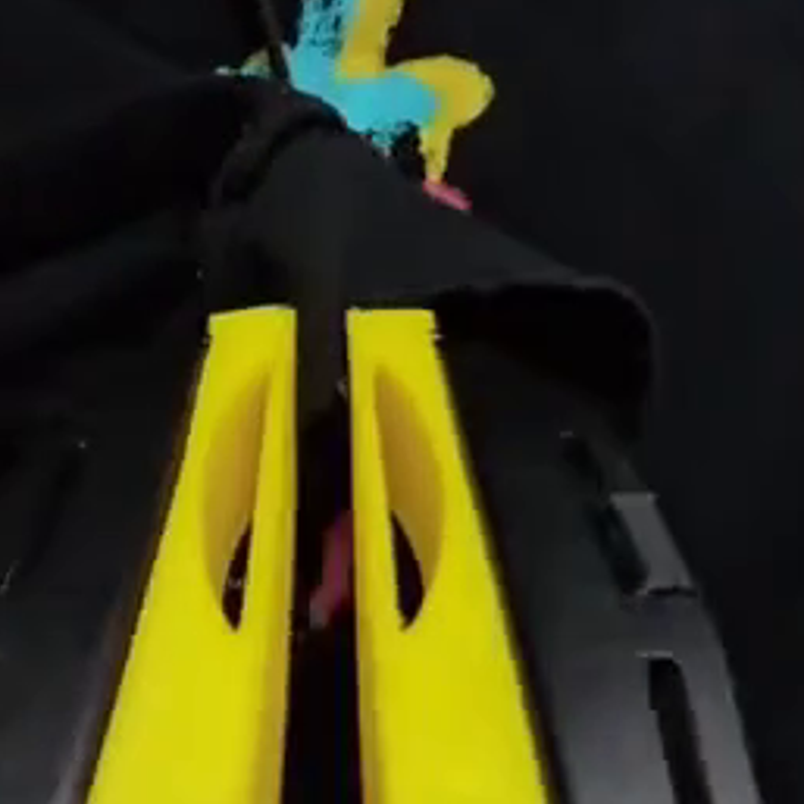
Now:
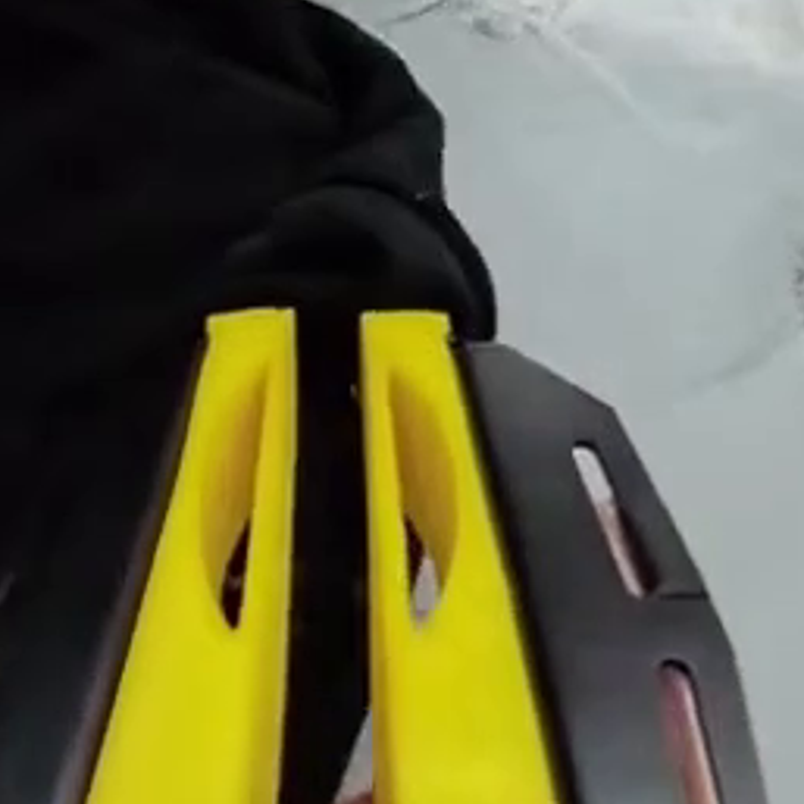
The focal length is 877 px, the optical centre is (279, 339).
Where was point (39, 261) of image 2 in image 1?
out of view
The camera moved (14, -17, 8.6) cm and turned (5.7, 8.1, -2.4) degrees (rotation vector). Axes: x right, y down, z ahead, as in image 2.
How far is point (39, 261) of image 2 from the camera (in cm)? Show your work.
Match in image 1: out of view, so can't triangulate
Depth: about 20.0 cm
